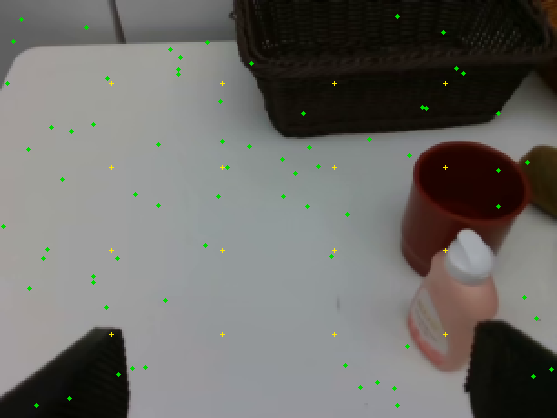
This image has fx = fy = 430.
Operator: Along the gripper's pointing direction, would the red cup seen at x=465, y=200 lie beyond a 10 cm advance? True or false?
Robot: True
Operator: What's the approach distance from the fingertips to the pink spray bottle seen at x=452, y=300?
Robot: About 17.2 cm along the axis.
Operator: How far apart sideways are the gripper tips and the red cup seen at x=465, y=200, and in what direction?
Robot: Should be 18.0 cm right.
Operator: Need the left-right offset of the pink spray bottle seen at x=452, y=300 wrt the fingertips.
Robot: Should be 11.9 cm right.
